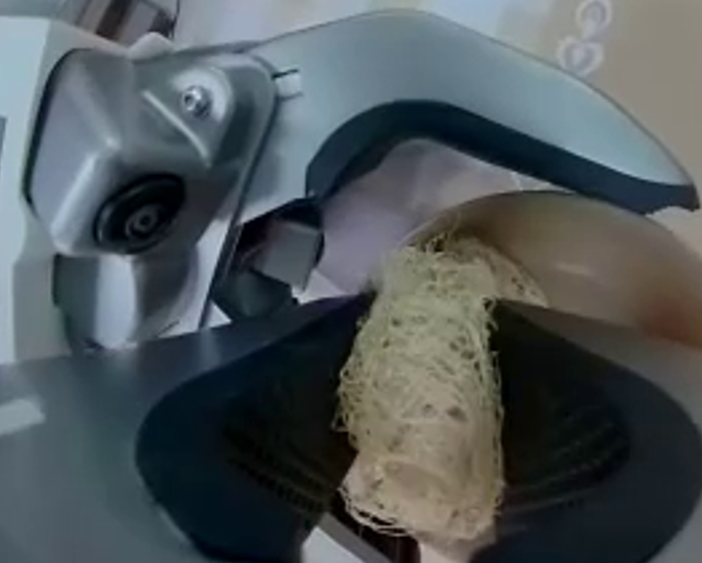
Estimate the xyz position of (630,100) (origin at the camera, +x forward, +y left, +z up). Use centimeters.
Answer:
(11.7, -10.4, 6.0)

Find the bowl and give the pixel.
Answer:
(655, 269)

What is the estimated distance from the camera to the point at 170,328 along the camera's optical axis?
0.103 metres

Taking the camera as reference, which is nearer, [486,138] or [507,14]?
[486,138]

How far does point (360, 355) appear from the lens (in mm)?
103

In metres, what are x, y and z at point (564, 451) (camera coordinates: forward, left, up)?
(0.082, -0.041, -0.038)

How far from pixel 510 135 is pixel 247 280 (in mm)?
97

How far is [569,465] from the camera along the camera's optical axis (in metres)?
0.080

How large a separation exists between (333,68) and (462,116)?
0.101ft

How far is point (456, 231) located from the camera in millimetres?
115

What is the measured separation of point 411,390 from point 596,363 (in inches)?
1.61

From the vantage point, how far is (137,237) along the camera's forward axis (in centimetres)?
7.8

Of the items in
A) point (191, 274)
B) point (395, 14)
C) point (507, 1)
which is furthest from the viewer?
point (507, 1)

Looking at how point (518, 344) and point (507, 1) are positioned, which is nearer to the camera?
point (518, 344)

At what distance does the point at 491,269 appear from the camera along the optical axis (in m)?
0.109

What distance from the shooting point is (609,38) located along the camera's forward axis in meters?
0.116

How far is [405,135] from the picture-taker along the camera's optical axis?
3.50 inches

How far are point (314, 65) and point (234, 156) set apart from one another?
0.027 m
